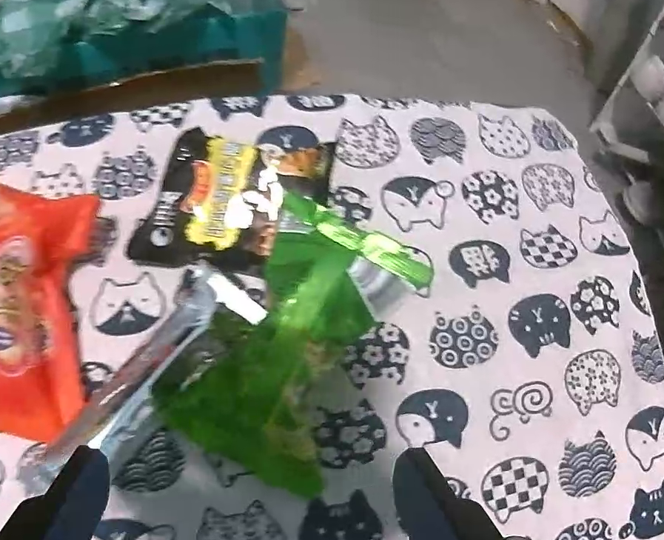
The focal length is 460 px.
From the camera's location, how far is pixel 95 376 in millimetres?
213

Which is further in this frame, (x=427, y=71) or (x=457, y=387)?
(x=427, y=71)

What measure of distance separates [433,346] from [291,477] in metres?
0.105

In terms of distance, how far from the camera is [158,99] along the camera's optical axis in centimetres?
42.6

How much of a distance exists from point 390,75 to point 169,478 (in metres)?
0.950

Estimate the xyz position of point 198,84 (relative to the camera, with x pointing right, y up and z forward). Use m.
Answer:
(-0.130, 0.196, 0.432)

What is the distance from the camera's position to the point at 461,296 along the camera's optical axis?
0.257 meters

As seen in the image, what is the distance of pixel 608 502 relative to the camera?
0.200 m

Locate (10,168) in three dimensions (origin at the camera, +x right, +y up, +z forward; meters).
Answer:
(-0.209, 0.077, 0.246)

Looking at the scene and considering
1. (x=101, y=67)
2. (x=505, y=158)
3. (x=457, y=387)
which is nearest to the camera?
(x=457, y=387)

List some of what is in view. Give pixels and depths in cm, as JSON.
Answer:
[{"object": "silver foil packet", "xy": [149, 374], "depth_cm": 19.3}, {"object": "orange-red packet", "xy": [17, 311], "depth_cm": 18.1}, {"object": "tabletop", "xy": [531, 526], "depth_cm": 19.8}, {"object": "green translucent packet", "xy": [287, 370], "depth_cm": 17.4}]

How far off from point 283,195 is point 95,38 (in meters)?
0.277

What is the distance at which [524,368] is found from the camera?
0.239 m

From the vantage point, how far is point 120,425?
179 mm

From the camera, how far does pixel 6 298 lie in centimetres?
17.6

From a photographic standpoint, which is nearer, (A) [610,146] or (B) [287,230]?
(B) [287,230]

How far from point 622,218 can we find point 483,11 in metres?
0.775

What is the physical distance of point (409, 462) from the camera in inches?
3.97
